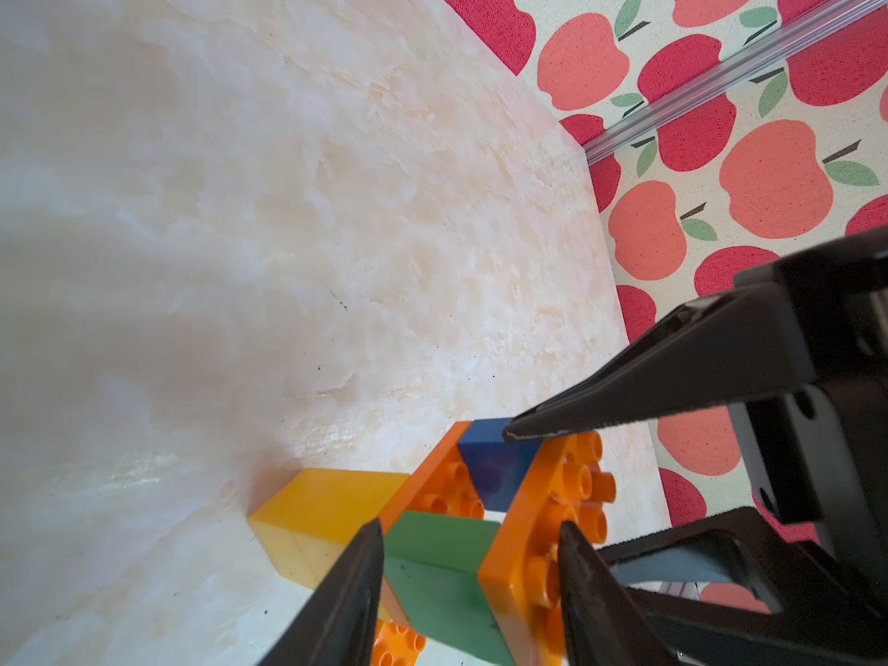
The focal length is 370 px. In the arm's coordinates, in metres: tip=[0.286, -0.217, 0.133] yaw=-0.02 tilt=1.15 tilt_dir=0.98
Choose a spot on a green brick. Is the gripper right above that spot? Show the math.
Green brick: at (439, 546)
Spot straight below the gripper: (469, 536)
Offset right in the picture ~ -0.005 m
Offset up in the picture ~ -0.002 m
Picture right, in the arm's axes = (cos(yaw), sin(yaw)) = (cos(-0.02), sin(-0.02)) = (1.000, -0.020)
Picture up, in the arm's axes = (-sin(yaw), cos(yaw)) = (0.020, 1.000)
Move = offset right * picture right + offset up * picture up = -0.005 * (1.000, -0.020) + (-0.002) * (0.020, 1.000) = (-0.005, -0.002) m
Target = tip + move = (0.286, -0.217) + (-0.005, -0.002) = (0.281, -0.219) m
Length of the move = sqrt((-0.005)**2 + (-0.002)**2) = 0.005 m
Lined up (within 0.02 m)? 0.005 < 0.02, so yes
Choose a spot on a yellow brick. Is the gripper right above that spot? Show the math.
Yellow brick: at (318, 508)
Spot straight below the gripper: (469, 536)
Offset right in the picture ~ 0.003 m
Offset up in the picture ~ 0.005 m
Picture right, in the arm's axes = (cos(yaw), sin(yaw)) = (cos(-0.02), sin(-0.02)) = (1.000, -0.020)
Picture up, in the arm's axes = (-sin(yaw), cos(yaw)) = (0.020, 1.000)
Move = offset right * picture right + offset up * picture up = 0.003 * (1.000, -0.020) + 0.005 * (0.020, 1.000) = (0.003, 0.005) m
Target = tip + move = (0.286, -0.217) + (0.003, 0.005) = (0.289, -0.212) m
Length of the move = sqrt(0.003**2 + 0.005**2) = 0.006 m
Lined up (within 0.02 m)? 0.006 < 0.02, so yes
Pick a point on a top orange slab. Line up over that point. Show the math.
Top orange slab: at (536, 508)
Spot straight below the gripper: (469, 536)
Offset right in the picture ~ 0.008 m
Offset up in the picture ~ 0.006 m
Picture right, in the arm's axes = (cos(yaw), sin(yaw)) = (cos(-0.02), sin(-0.02)) = (1.000, -0.020)
Picture up, in the arm's axes = (-sin(yaw), cos(yaw)) = (0.020, 1.000)
Move = offset right * picture right + offset up * picture up = 0.008 * (1.000, -0.020) + 0.006 * (0.020, 1.000) = (0.008, 0.006) m
Target = tip + move = (0.286, -0.217) + (0.008, 0.006) = (0.294, -0.211) m
Length of the move = sqrt(0.008**2 + 0.006**2) = 0.010 m
Lined up to begin with (within 0.02 m)? 0.010 < 0.02, so yes
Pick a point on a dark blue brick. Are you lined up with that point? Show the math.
Dark blue brick: at (492, 470)
Spot straight below the gripper: (469, 536)
Offset right in the picture ~ 0.029 m
Offset up in the picture ~ 0.017 m
Picture right, in the arm's axes = (cos(yaw), sin(yaw)) = (cos(-0.02), sin(-0.02)) = (1.000, -0.020)
Picture up, in the arm's axes = (-sin(yaw), cos(yaw)) = (0.020, 1.000)
Move = offset right * picture right + offset up * picture up = 0.029 * (1.000, -0.020) + 0.017 * (0.020, 1.000) = (0.029, 0.016) m
Target = tip + move = (0.286, -0.217) + (0.029, 0.016) = (0.315, -0.201) m
Length of the move = sqrt(0.029**2 + 0.016**2) = 0.033 m
Lined up (within 0.02 m)? 0.033 >= 0.02, so no
